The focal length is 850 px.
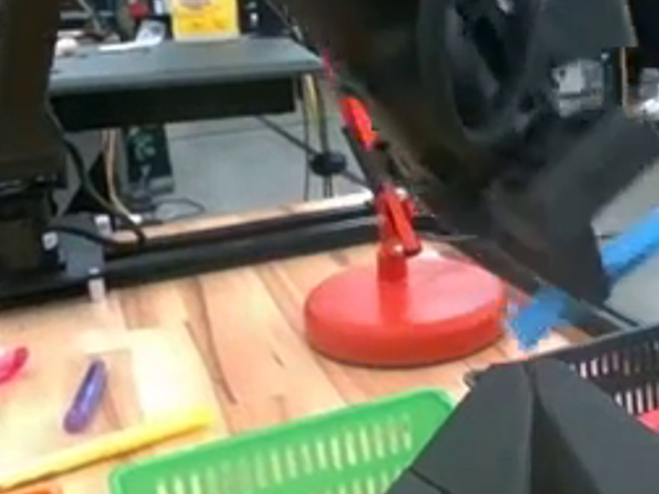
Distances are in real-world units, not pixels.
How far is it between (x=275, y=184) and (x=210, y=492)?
379.9 cm

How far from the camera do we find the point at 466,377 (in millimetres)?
543

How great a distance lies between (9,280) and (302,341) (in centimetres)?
27.4

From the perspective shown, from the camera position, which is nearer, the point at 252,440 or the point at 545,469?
the point at 545,469

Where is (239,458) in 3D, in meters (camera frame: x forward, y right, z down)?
(0.383, -0.038, 0.093)

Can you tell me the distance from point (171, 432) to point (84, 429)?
0.058 metres

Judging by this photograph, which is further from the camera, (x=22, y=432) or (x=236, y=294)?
(x=236, y=294)

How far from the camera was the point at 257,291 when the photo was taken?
0.729 metres

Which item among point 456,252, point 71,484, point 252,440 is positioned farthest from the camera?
point 456,252

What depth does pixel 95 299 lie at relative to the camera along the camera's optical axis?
746mm

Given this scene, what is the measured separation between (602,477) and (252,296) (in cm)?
65.1

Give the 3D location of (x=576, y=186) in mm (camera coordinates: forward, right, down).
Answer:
(269, 81, -20)

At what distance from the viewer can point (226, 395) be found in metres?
0.552

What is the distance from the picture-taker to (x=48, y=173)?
2.439ft

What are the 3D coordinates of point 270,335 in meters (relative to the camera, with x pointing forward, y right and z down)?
(0.636, -0.040, 0.065)

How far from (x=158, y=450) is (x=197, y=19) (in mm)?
1092

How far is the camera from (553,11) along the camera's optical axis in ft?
1.079

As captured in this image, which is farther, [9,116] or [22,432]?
[9,116]

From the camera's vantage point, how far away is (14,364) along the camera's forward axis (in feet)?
2.030

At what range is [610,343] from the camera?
442 millimetres

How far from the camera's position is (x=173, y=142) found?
210.43 inches

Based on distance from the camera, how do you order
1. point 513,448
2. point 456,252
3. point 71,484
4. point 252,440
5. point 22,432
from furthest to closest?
1. point 456,252
2. point 22,432
3. point 71,484
4. point 252,440
5. point 513,448

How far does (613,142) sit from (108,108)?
0.875 m
